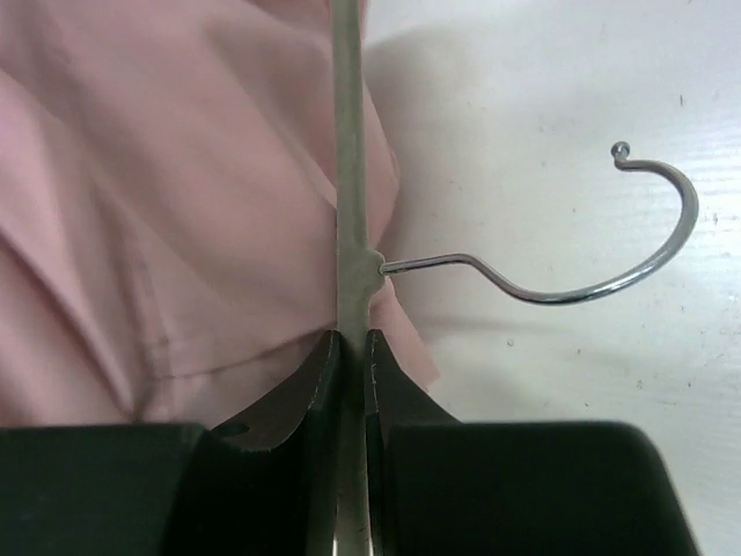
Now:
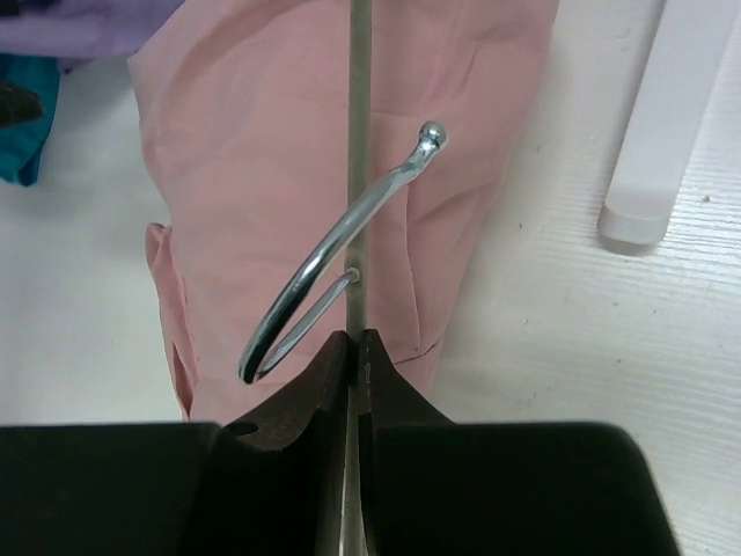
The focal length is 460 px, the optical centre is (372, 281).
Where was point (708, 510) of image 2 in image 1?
out of view
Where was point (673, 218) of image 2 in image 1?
out of view
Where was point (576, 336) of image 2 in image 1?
out of view
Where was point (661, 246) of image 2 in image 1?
out of view
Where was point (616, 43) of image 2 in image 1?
out of view
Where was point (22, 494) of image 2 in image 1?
on the gripper
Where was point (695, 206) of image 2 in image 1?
out of view
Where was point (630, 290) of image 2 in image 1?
out of view
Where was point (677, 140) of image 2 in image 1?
out of view
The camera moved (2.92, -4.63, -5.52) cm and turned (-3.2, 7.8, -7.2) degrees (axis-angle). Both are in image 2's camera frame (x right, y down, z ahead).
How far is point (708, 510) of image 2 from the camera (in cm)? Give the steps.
In image 1: out of view, so can't triangulate
Depth by eye ≈ 20.8 cm
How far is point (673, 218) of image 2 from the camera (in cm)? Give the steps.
In image 1: out of view, so can't triangulate
Depth by eye ≈ 22.1 cm
